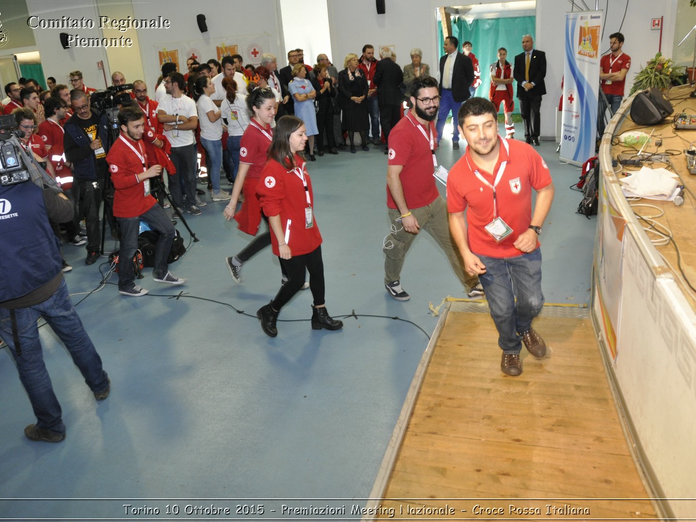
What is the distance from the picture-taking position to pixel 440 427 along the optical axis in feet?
9.87

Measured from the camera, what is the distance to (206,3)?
1340 centimetres

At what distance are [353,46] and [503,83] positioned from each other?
3.48 meters

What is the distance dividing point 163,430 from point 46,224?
136 cm

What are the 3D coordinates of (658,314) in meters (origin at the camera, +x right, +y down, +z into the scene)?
(1.21, 0.21, 2.18)

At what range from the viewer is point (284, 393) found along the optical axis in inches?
142

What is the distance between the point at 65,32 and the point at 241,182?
540 inches

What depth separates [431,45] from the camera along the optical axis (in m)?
11.6

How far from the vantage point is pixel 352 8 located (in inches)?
473

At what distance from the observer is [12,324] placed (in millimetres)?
3124

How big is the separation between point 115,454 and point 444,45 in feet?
29.8

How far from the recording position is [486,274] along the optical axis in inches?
125

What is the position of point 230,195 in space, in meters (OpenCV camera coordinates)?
(-1.75, -0.97, 8.44)

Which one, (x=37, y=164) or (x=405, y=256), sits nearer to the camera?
(x=37, y=164)

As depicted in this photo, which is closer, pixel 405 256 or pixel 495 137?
pixel 495 137

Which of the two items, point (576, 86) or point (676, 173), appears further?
point (576, 86)

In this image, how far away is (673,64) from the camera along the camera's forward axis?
349 inches

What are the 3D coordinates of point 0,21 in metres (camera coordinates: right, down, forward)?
(-9.83, -6.77, 16.15)

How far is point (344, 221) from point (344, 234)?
49 cm

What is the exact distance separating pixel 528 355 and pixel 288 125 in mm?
2137

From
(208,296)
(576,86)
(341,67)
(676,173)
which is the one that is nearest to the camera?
(676,173)

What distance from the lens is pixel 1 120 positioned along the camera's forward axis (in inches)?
124

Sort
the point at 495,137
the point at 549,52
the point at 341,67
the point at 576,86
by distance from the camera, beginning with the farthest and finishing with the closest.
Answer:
the point at 341,67 > the point at 549,52 > the point at 576,86 > the point at 495,137
